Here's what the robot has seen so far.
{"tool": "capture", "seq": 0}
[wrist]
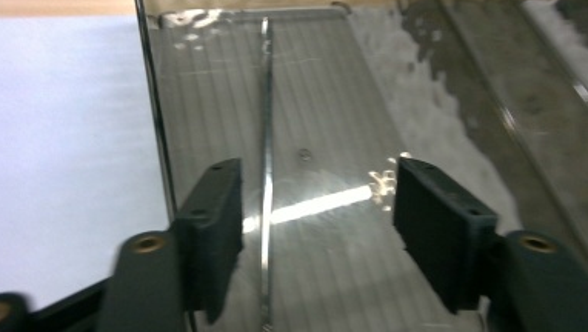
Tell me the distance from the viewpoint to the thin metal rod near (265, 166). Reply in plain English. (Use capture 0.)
The distance between the lens and the thin metal rod near (265, 166) is 20 centimetres.
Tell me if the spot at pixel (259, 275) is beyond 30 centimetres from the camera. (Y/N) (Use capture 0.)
N
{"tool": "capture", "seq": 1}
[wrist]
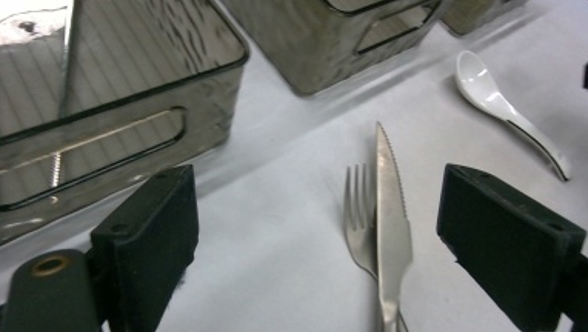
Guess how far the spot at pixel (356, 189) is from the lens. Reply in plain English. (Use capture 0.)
The distance from the camera to the spot at pixel (356, 189) is 21 centimetres.
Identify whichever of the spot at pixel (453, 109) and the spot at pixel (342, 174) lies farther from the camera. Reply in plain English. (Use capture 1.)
Of the spot at pixel (453, 109) and the spot at pixel (342, 174), the one farther from the camera is the spot at pixel (453, 109).
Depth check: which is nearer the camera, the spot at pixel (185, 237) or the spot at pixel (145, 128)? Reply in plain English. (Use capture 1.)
Out of the spot at pixel (185, 237) and the spot at pixel (145, 128), closest to the camera is the spot at pixel (185, 237).
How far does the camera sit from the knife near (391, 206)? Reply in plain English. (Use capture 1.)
The knife near (391, 206) has a depth from the camera of 21 centimetres.
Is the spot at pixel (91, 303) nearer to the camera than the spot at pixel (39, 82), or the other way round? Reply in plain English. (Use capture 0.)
Between the spot at pixel (39, 82) and the spot at pixel (91, 303), the lens is nearest to the spot at pixel (91, 303).
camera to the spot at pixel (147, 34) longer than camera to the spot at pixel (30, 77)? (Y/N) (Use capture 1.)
Y
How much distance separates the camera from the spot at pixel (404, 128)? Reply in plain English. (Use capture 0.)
The distance between the camera and the spot at pixel (404, 128) comes out to 23 centimetres.
